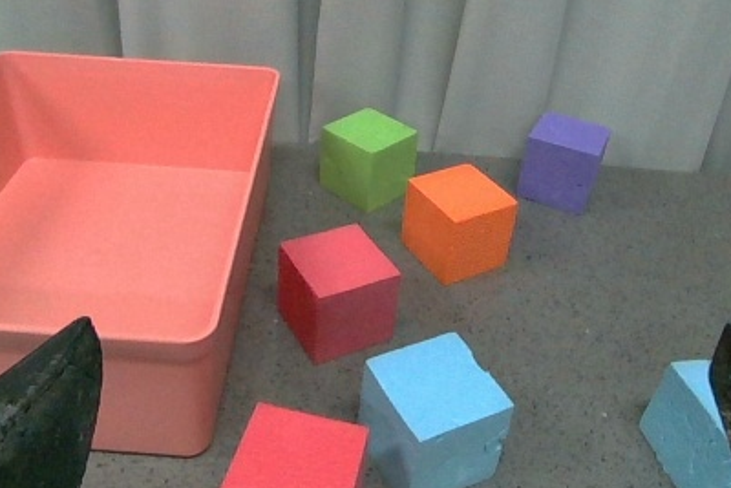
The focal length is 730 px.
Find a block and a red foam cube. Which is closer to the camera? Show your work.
Block: pixel (291, 487), depth ≈ 33.1 cm
Red foam cube: pixel (337, 276), depth ≈ 45.7 cm
Depths: 33.1 < 45.7
Answer: block
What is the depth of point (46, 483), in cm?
8.4
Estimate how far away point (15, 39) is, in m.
0.666
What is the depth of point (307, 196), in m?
0.643
